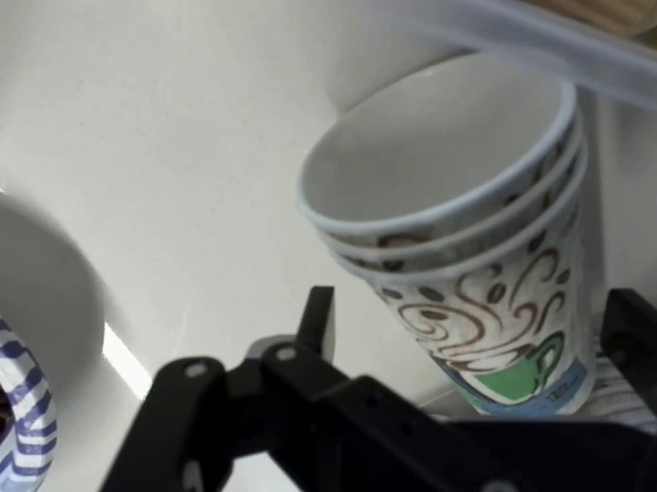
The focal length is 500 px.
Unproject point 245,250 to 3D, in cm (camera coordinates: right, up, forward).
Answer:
(-3.5, -0.2, 21.5)

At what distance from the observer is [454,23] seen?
0.603 feet

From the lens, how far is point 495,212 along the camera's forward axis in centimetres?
12.7

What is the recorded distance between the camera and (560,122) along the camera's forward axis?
13.0 cm

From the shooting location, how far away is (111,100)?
0.605 ft

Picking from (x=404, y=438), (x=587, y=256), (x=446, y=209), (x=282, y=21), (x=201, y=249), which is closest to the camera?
(x=404, y=438)

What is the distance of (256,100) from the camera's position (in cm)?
18.9

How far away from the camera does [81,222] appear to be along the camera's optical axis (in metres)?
0.202

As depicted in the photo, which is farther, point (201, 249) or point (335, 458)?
point (201, 249)

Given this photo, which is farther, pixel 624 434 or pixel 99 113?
pixel 99 113

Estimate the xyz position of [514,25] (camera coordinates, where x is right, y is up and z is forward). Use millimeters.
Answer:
(71, 84, 186)

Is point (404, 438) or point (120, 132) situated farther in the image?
point (120, 132)

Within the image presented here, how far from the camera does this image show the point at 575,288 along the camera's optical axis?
162mm

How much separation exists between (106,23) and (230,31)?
4.0cm

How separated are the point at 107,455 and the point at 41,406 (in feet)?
0.247

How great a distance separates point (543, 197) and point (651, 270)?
0.165 m

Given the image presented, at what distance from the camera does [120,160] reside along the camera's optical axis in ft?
0.635

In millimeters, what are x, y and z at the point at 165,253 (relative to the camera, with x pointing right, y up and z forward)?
(-66, -3, 212)

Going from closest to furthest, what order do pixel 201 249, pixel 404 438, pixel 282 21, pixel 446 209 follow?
pixel 404 438, pixel 446 209, pixel 282 21, pixel 201 249

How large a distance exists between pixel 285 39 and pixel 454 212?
0.098 m

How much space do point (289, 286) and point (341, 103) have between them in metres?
0.083

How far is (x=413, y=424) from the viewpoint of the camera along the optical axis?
85mm

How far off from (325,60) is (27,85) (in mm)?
101
